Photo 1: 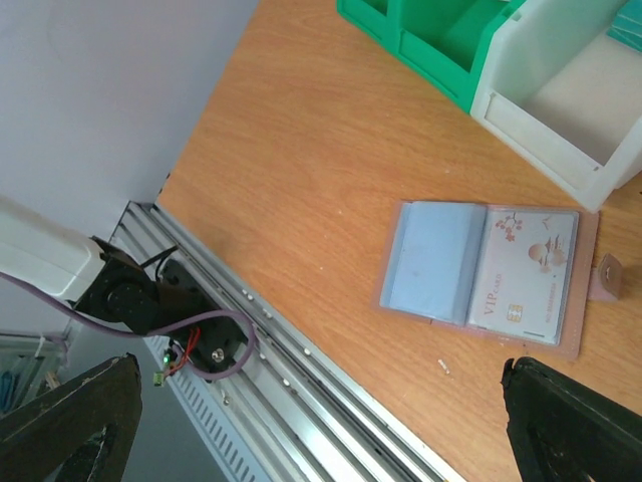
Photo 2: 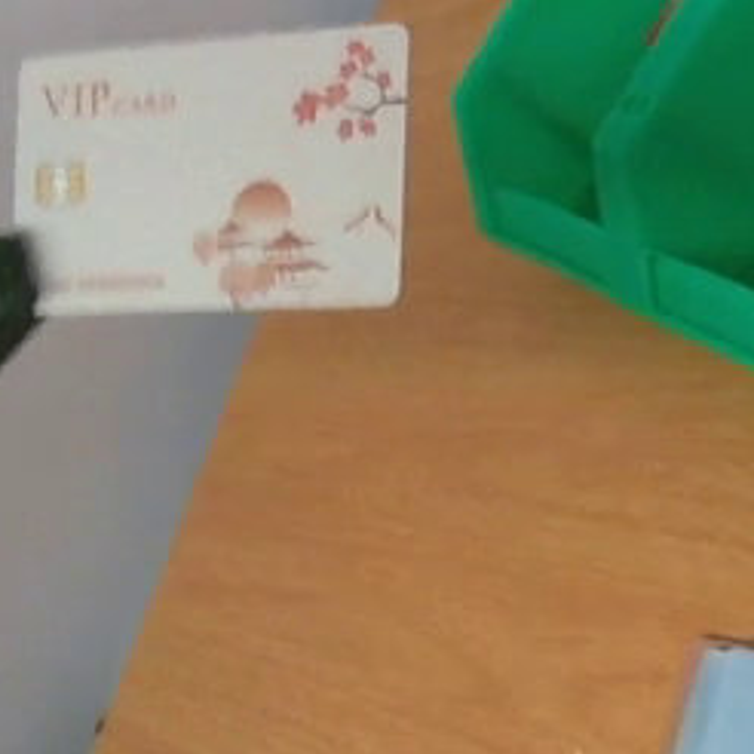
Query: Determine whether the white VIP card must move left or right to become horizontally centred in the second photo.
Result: right
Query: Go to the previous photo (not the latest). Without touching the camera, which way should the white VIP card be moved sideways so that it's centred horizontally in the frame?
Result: left
